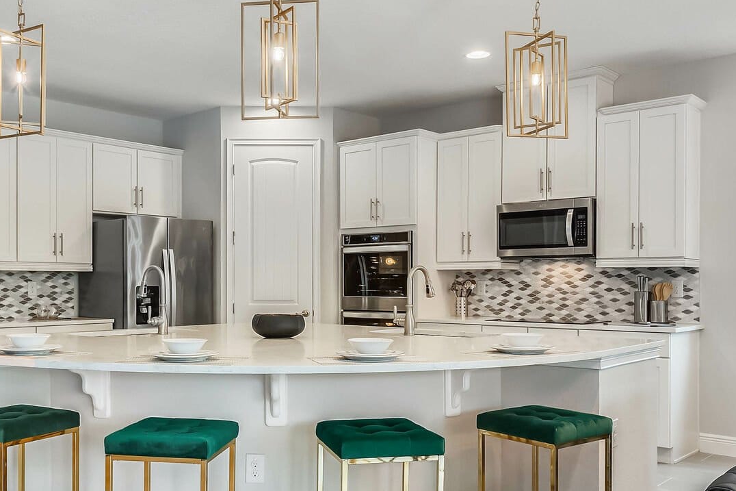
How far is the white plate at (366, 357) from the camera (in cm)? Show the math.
Edge pixels: (337, 356), (403, 355)
Physical span ≈ 22.9 cm
Span in pixels = √((403 − 337)² + (356 − 355)²) = 66 px
Focal length ≈ 730 px
Depth = focal length × physical span / span in pixels = 730 × 22.9 / 66 = 253.3 cm
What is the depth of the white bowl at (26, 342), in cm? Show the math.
Edge pixels: (9, 339), (50, 338)
Physical span ≈ 15.3 cm
Span in pixels = √((50 − 9)² + (339 − 338)²) = 41 px
Depth = focal length × physical span / span in pixels = 730 × 15.3 / 41 = 272.4 cm
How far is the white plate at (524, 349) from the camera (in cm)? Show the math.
Edge pixels: (491, 349), (550, 349)
Physical span ≈ 22.8 cm
Span in pixels = 550 − 491 = 59 px
Depth = focal length × physical span / span in pixels = 730 × 22.8 / 59 = 282.1 cm
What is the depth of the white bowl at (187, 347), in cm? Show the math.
Edge pixels: (162, 341), (206, 341)
Physical span ≈ 15.2 cm
Span in pixels = 206 − 162 = 44 px
Depth = focal length × physical span / span in pixels = 730 × 15.2 / 44 = 252.2 cm
